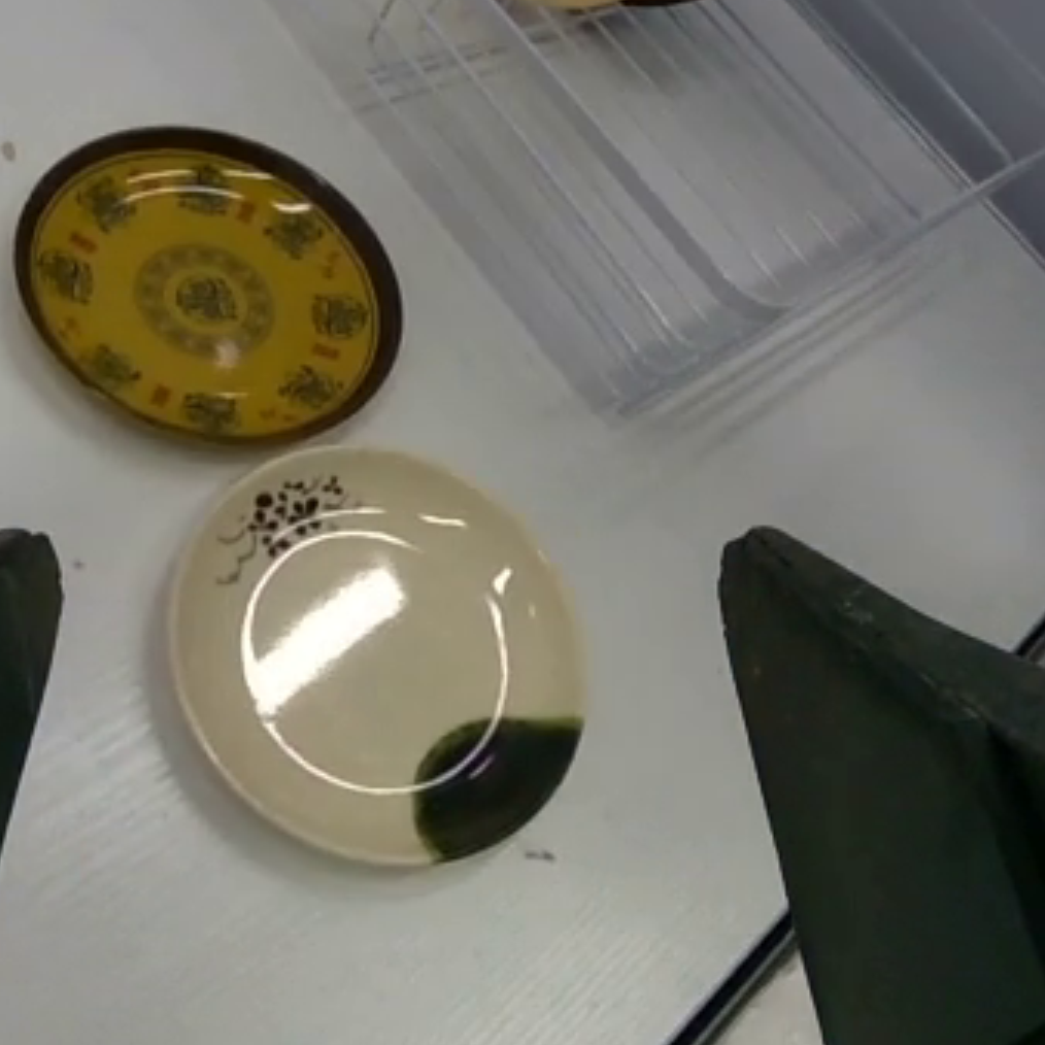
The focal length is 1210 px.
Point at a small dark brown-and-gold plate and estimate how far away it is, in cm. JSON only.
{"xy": [217, 295], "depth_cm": 47.8}
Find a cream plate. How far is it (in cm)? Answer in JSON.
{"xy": [369, 622], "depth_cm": 42.9}
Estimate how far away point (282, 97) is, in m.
0.554
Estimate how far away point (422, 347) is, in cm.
50.8
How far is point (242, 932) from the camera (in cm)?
36.1
